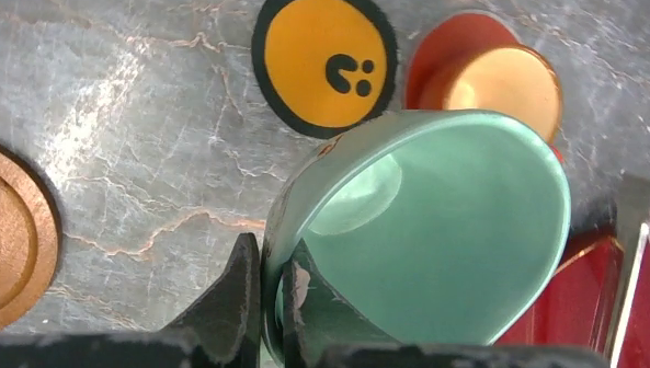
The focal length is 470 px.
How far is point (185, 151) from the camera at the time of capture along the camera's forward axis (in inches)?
9.99

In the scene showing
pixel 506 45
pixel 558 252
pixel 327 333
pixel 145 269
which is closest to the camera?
pixel 327 333

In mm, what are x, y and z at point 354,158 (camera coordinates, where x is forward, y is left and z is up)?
(116, -7, 6)

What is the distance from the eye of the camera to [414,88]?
0.283m

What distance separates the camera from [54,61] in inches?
8.88

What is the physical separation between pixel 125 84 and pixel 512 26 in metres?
0.226

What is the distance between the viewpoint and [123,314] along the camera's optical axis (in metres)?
0.263

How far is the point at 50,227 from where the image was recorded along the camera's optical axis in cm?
23.2

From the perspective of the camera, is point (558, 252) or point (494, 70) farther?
point (494, 70)

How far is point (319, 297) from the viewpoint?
0.093m

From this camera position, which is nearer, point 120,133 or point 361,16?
point 120,133

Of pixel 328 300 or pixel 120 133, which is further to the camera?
pixel 120 133

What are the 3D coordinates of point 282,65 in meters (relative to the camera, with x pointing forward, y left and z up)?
(0.258, 0.024, 0.065)

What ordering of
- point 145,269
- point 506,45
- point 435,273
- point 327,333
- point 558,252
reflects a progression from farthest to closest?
point 145,269 > point 506,45 > point 435,273 > point 558,252 > point 327,333

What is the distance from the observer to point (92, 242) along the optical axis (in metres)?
0.250

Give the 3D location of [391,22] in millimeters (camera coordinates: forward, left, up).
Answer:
(271, -37, 91)

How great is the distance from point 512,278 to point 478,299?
13mm

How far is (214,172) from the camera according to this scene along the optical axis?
26.1 cm

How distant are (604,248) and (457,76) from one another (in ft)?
0.657

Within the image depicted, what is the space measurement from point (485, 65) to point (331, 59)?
0.265ft

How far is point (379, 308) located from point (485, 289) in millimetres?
35

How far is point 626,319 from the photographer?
30.9cm
